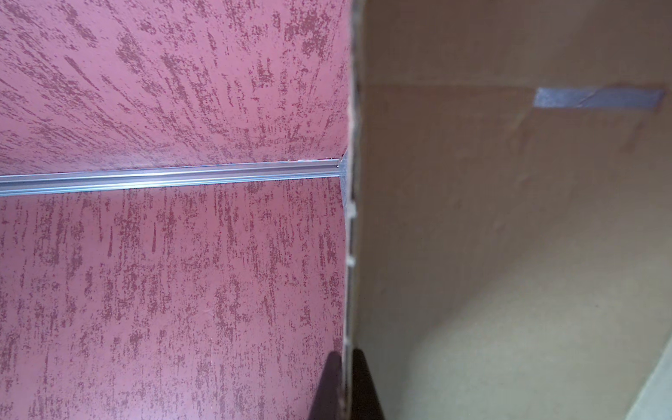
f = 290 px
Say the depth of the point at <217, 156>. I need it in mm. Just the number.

657

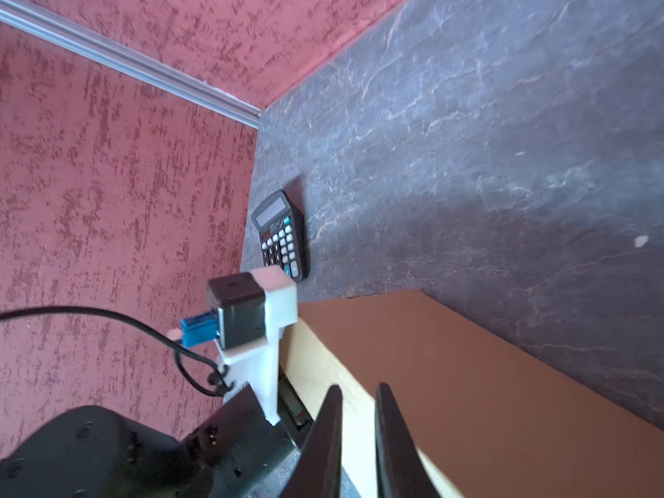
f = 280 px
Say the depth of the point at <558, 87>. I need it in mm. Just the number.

200

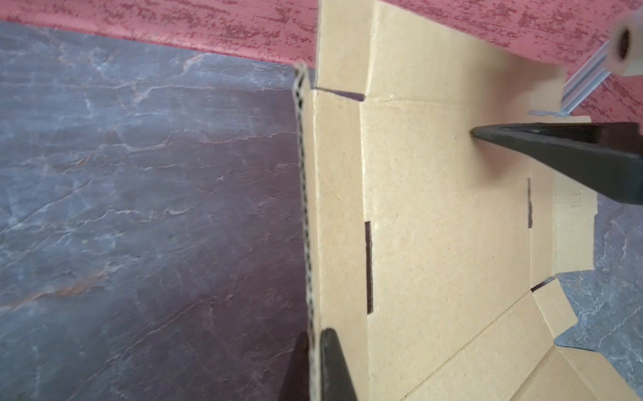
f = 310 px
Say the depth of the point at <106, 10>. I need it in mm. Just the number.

307

